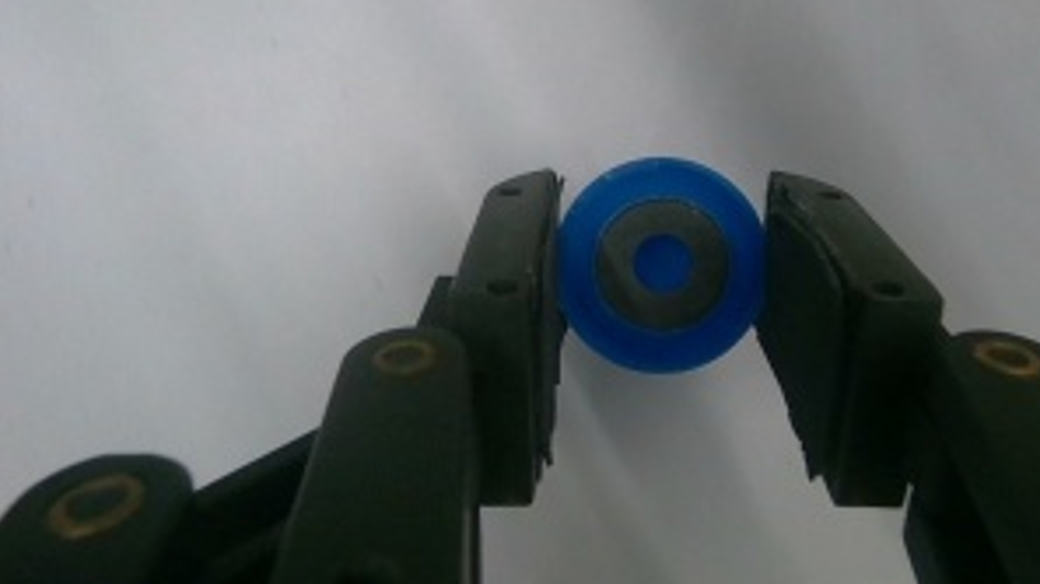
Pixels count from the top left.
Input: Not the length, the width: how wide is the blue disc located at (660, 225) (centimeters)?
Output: Probably around 2.4cm.
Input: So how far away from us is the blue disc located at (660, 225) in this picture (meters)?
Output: 0.090m, roughly.
